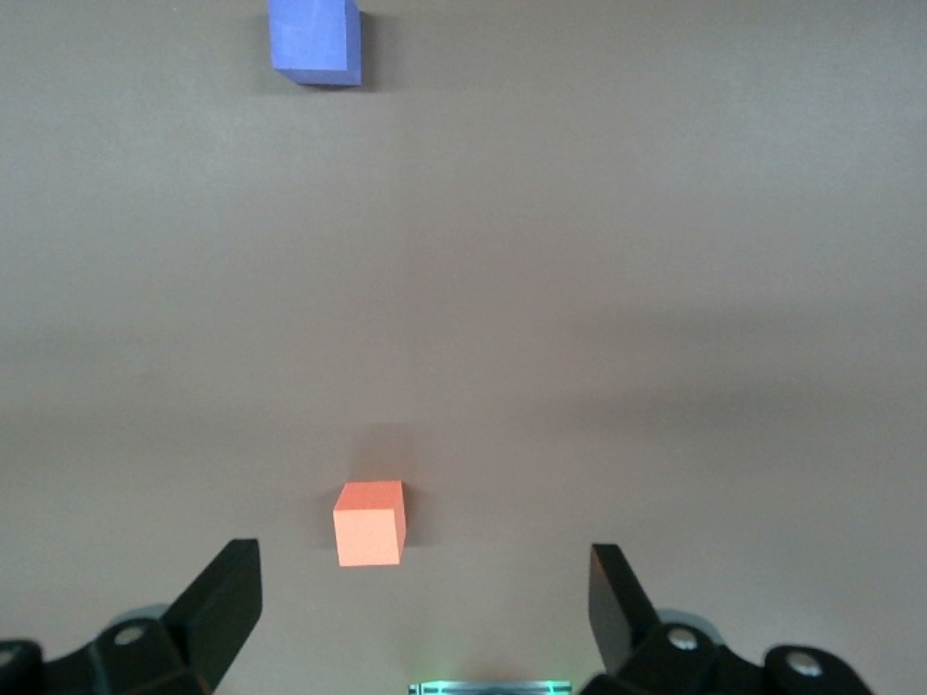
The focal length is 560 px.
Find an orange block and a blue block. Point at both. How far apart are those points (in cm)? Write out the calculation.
Orange block: at (368, 513), depth ≈ 54.7 cm
Blue block: at (313, 32), depth ≈ 43.4 cm
Offset in the image plane ≈ 40.9 cm
Depth offset = 54.7 − 43.4 = 11.3 cm
Straight-line distance = √(offset in the image plane² + depth offset²) = √(40.9² + 11.3²) = 42.4 cm
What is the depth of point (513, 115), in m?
0.504
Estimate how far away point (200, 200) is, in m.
0.524
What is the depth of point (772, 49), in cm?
48.9
